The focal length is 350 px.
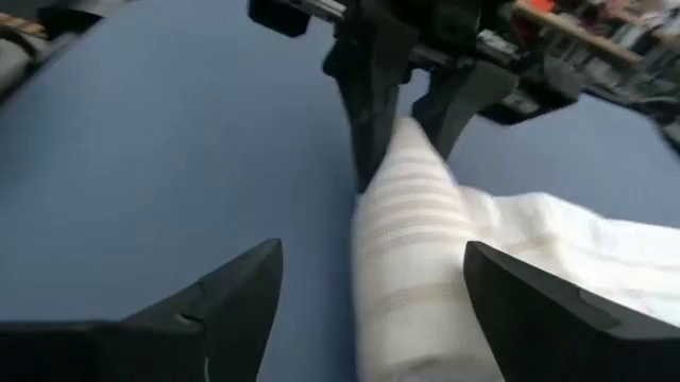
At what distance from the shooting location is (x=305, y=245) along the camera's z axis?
0.521ft

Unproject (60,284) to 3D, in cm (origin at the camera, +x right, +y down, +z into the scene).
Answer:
(-9.2, 3.0, 11.2)

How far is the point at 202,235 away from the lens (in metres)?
0.14

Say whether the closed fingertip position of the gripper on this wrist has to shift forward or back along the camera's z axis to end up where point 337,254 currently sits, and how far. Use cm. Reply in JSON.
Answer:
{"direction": "forward", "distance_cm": 5.3}

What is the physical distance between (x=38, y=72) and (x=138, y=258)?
0.13m

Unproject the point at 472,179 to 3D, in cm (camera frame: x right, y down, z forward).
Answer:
(9.7, -0.9, 25.2)

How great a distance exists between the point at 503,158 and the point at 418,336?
0.769 feet

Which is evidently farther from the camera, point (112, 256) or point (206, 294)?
point (112, 256)

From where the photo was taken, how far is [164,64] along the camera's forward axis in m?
0.22

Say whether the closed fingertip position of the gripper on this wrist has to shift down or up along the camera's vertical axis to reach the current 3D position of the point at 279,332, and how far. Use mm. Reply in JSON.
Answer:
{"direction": "down", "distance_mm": 33}

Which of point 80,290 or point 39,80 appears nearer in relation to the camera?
point 80,290

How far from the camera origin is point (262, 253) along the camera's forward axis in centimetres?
9.0

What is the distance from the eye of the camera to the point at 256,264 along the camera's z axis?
0.08 meters

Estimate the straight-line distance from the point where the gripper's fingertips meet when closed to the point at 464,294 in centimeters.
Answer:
3.3

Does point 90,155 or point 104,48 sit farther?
point 104,48

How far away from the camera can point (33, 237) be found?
0.393ft

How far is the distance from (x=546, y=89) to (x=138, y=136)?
8.91 inches

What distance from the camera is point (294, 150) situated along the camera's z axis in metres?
0.20

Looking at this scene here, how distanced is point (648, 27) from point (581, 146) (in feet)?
10.65

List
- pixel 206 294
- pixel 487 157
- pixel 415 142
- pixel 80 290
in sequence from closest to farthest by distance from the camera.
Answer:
pixel 206 294
pixel 80 290
pixel 415 142
pixel 487 157

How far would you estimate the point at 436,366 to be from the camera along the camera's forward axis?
0.336 feet

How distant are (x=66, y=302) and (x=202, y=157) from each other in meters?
0.09

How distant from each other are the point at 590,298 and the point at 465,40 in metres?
0.16

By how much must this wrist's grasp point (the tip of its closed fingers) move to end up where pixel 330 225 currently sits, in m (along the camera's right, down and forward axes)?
(-0.015, -0.002, 0.064)

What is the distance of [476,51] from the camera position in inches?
7.55

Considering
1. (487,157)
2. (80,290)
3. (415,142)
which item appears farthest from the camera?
(487,157)

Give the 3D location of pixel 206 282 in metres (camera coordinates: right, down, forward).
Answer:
(-0.028, 0.019, 0.073)
